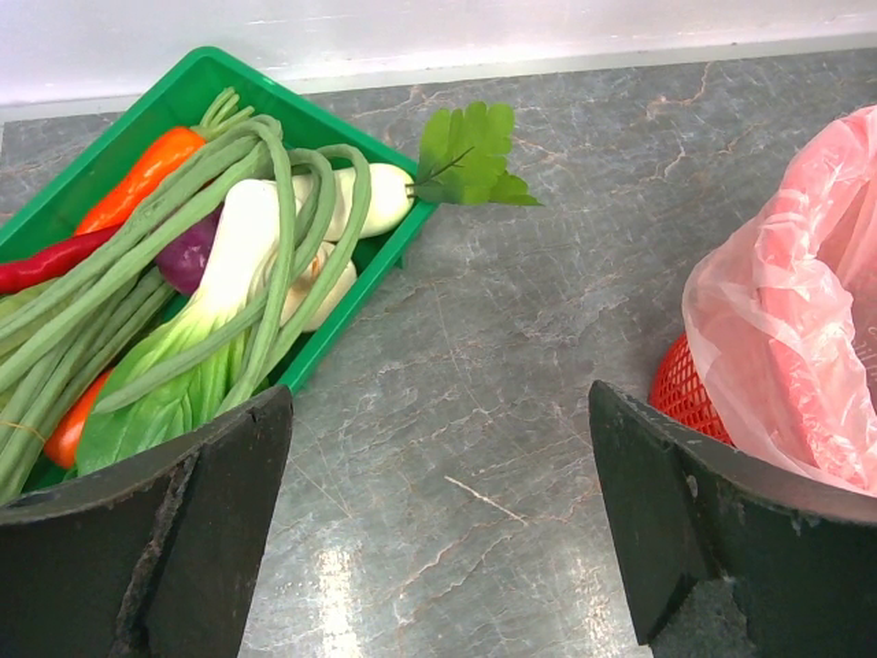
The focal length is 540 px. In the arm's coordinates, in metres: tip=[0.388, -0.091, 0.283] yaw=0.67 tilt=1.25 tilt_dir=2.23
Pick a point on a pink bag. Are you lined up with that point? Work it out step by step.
Pink bag: pixel (781, 302)
Going straight down, the gripper lands at: (429, 489)
Offset right in the image ≈ 0.142 m
Offset up in the image ≈ 0.053 m
Image right, in the arm's axes = (cos(yaw), sin(yaw)) = (cos(0.67), sin(0.67)) = (0.784, 0.621)
Image up, in the arm's axes = (-sin(yaw), cos(yaw)) = (-0.621, 0.784)
Move = offset right × image right + offset up × image up = 0.142 × (0.784, 0.621) + 0.053 × (-0.621, 0.784) = (0.078, 0.130) m
New position = tip + move = (0.388, -0.091) + (0.078, 0.130) = (0.466, 0.039) m
Distance to move = √(0.078² + 0.130²) = 0.152 m
Lined up (within 0.02 m)? 0.152 ≥ 0.02, so no
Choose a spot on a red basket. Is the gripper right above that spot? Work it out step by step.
Red basket: pixel (677, 396)
Going straight down, the gripper lands at: (429, 489)
Offset right in the image ≈ 0.166 m
Offset up in the image ≈ 0.053 m
Image right, in the arm's axes = (cos(yaw), sin(yaw)) = (cos(0.67), sin(0.67)) = (0.784, 0.621)
Image up, in the arm's axes = (-sin(yaw), cos(yaw)) = (-0.621, 0.784)
Move = offset right × image right + offset up × image up = 0.166 × (0.784, 0.621) + 0.053 × (-0.621, 0.784) = (0.097, 0.145) m
New position = tip + move = (0.388, -0.091) + (0.097, 0.145) = (0.485, 0.054) m
Distance to move = √(0.097² + 0.145²) = 0.174 m
Lined up (within 0.02 m)? 0.174 ≥ 0.02, so no
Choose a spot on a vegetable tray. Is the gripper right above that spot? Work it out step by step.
Vegetable tray: pixel (178, 99)
Going straight down, the gripper lands at: (429, 489)
Offset right in the image ≈ -0.209 m
Offset up in the image ≈ 0.302 m
Image right, in the arm's axes = (cos(yaw), sin(yaw)) = (cos(0.67), sin(0.67)) = (0.784, 0.621)
Image up, in the arm's axes = (-sin(yaw), cos(yaw)) = (-0.621, 0.784)
Move = offset right × image right + offset up × image up = -0.209 × (0.784, 0.621) + 0.302 × (-0.621, 0.784) = (-0.351, 0.107) m
New position = tip + move = (0.388, -0.091) + (-0.351, 0.107) = (0.037, 0.016) m
Distance to move = √((-0.351)² + 0.107²) = 0.367 m
Lined up (within 0.02 m)? 0.367 ≥ 0.02, so no
